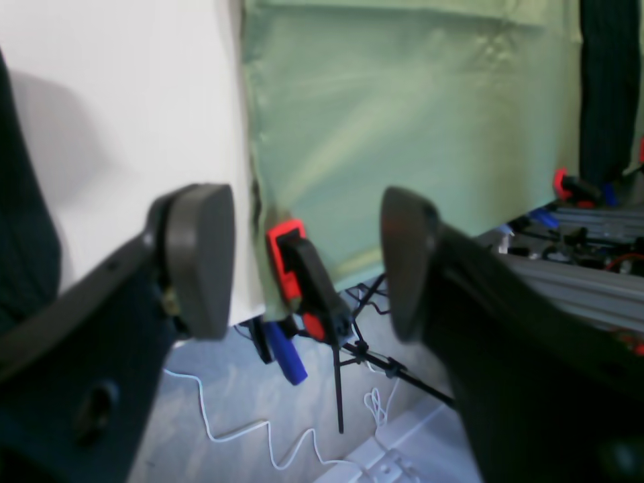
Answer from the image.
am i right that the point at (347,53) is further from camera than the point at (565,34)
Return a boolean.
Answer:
False
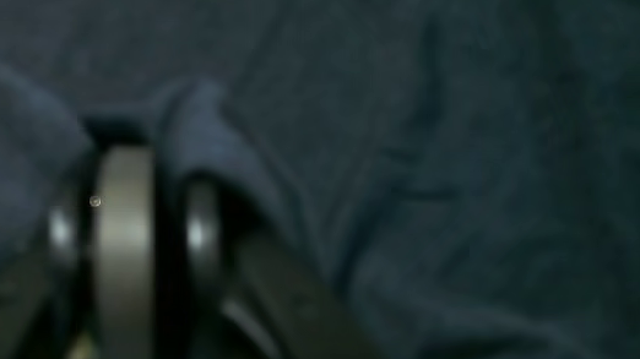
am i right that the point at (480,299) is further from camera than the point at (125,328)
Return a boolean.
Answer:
True
